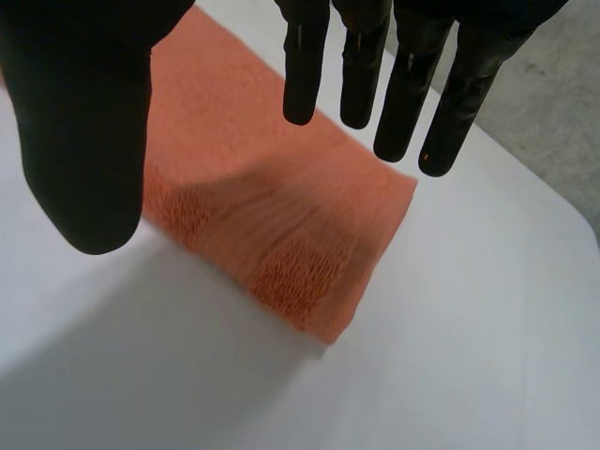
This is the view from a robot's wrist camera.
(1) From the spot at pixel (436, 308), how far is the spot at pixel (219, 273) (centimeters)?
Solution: Approx. 14.8 cm.
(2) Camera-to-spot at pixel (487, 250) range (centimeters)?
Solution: Approx. 33.0 cm.
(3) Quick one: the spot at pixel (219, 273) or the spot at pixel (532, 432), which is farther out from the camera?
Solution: The spot at pixel (532, 432).
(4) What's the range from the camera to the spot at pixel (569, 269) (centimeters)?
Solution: Approx. 41.1 cm.
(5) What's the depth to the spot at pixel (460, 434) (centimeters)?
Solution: Approx. 19.2 cm.
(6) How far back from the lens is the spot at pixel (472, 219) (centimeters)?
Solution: Approx. 35.2 cm.
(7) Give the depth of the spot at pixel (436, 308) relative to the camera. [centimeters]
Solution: Approx. 24.4 cm.
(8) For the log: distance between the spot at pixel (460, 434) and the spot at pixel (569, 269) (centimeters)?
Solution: Approx. 31.6 cm.
